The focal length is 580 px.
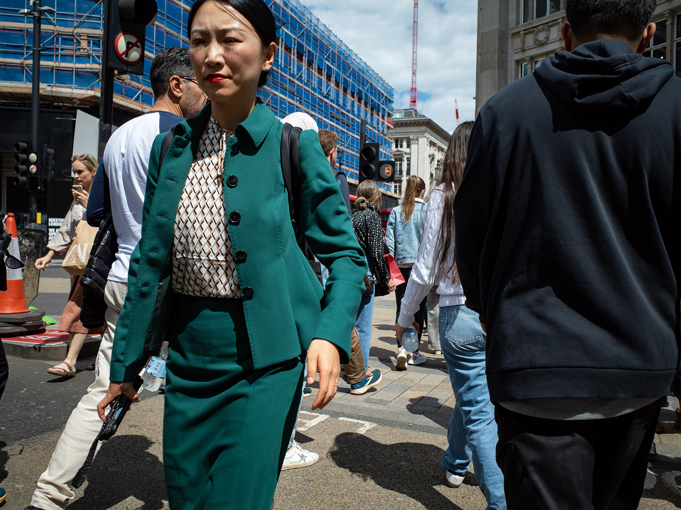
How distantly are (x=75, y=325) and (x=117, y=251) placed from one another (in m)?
3.12

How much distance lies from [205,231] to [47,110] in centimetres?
2566

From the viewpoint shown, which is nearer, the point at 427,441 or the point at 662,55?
the point at 427,441

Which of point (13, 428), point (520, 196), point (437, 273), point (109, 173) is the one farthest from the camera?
point (13, 428)

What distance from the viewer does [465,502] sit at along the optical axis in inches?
116

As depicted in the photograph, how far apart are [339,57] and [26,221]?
32162 millimetres

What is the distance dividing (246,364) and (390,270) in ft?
15.5

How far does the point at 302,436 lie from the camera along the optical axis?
3.81 meters

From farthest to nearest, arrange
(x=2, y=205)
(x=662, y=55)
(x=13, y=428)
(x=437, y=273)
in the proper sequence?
(x=2, y=205) > (x=662, y=55) > (x=13, y=428) > (x=437, y=273)

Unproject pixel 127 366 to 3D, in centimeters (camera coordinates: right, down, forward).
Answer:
(-62, 33, 166)

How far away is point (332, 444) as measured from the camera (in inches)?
145

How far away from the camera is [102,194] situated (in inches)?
102

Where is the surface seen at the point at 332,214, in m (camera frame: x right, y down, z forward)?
(-0.02, -0.11, 1.60)

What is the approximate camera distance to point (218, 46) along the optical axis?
5.23 feet

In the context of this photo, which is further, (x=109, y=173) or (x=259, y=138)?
(x=109, y=173)

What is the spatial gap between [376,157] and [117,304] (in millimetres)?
10077

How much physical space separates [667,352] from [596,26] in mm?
878

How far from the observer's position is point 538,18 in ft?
86.8

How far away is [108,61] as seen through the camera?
15.8 feet

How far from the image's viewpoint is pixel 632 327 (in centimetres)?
142

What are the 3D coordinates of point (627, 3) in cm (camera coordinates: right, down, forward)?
(76, -67, 155)

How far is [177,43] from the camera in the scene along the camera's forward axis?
28.3 m

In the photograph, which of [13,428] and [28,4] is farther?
[28,4]
